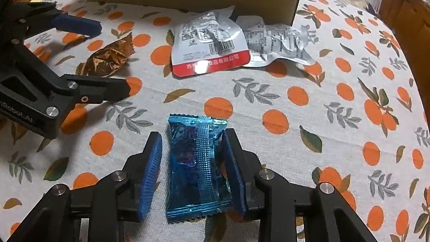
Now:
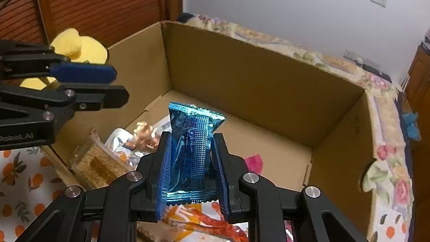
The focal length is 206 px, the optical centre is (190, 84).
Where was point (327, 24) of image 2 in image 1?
out of view
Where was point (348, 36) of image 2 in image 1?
out of view
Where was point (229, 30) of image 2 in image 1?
out of view
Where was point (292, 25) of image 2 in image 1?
out of view
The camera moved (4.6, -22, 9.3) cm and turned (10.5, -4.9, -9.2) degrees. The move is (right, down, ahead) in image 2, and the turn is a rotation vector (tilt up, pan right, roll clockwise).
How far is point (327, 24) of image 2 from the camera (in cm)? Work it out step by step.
In image 1: out of view, so can't triangulate
Depth by eye ≈ 148.5 cm
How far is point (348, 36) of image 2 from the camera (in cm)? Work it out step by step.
In image 1: out of view, so can't triangulate
Depth by eye ≈ 141.3 cm
